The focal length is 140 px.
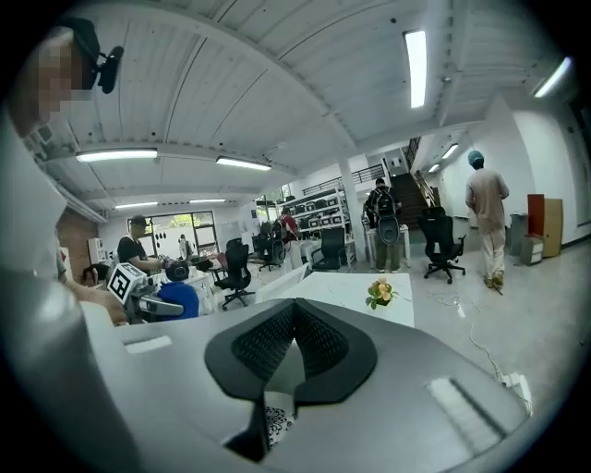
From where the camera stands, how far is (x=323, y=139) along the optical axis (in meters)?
2.769

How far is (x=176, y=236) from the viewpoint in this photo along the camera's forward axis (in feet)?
15.279

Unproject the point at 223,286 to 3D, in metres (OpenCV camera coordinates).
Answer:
(-1.221, 0.926, 2.099)

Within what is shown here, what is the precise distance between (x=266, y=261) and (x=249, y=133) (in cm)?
347.0

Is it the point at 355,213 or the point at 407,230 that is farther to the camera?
the point at 355,213

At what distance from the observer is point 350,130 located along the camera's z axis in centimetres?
247.9

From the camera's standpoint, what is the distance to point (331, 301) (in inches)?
26.14

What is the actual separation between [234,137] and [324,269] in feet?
9.146

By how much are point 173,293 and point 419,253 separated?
379.7 centimetres

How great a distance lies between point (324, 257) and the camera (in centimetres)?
260.3

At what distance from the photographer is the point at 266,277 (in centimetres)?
350.8

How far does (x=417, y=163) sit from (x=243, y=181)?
6.935 meters

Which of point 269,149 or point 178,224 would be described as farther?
point 178,224

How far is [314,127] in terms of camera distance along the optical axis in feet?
7.548

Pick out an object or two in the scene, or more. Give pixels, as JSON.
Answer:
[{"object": "person", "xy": [485, 217]}]

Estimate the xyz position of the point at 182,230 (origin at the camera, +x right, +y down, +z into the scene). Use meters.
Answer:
(-4.655, -0.043, 4.816)

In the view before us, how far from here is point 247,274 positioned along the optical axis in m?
2.308
